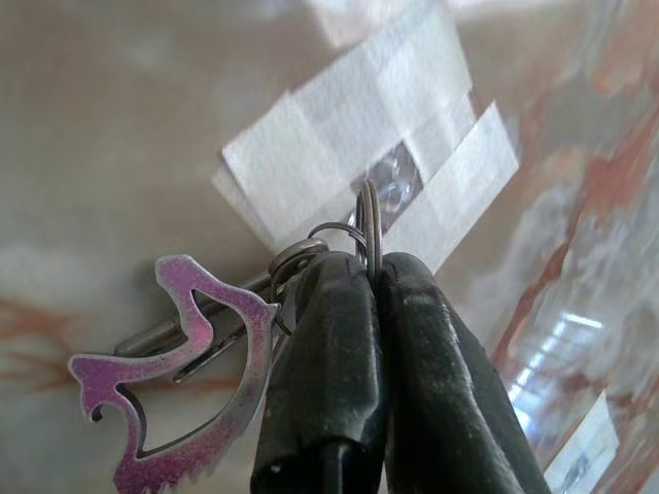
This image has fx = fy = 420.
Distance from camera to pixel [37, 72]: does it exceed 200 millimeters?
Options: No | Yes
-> No
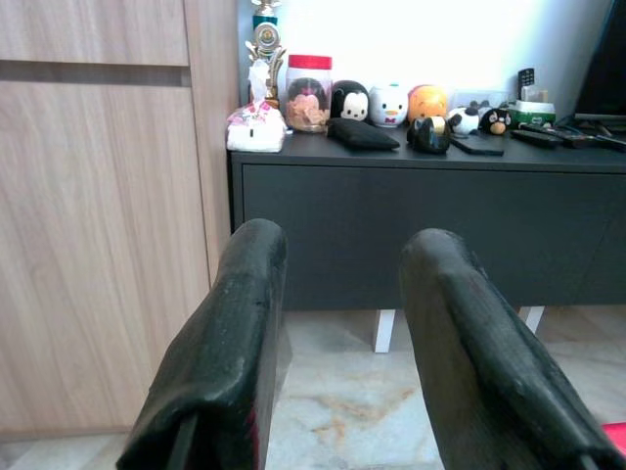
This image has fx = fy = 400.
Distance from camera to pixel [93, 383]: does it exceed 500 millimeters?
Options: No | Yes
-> Yes
